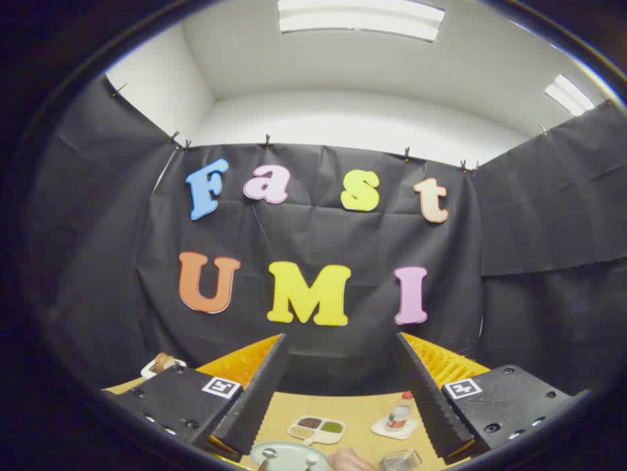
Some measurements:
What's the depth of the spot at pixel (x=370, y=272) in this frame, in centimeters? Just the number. 90.1
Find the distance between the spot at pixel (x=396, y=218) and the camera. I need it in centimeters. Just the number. 99.4
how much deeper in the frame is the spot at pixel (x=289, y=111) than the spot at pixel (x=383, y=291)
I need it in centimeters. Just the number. 94.2
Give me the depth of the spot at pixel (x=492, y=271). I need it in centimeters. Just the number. 76.4
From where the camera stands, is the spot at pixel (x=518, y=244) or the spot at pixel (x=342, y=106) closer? spot at pixel (x=518, y=244)
